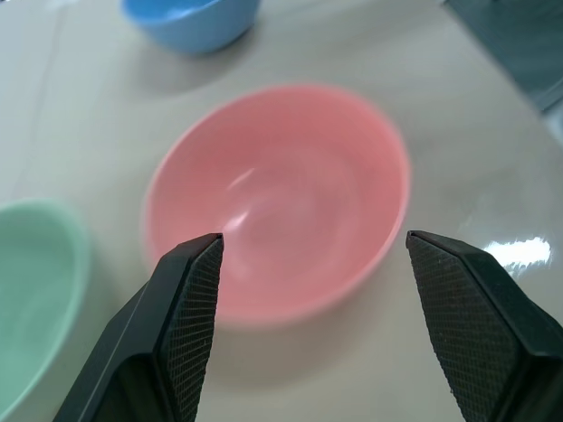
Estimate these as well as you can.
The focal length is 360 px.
Query: At what distance from the camera does the surface at (182, 176) appear?
Result: 23 centimetres
Query: Is the surface at (17, 340) in front of the surface at (331, 384), as seen from the camera?
Result: no
Query: What is the true 3D distance from the surface at (17, 340) to the surface at (252, 44)?
Result: 29 centimetres
Query: what is distance of the surface at (341, 366) to the camera
Result: 17 centimetres
Query: Is the surface at (252, 44) less than 20 centimetres from the camera?
Result: no
Query: Which is nearer in depth, the surface at (41, 76) or the surface at (252, 202)?
Result: the surface at (252, 202)
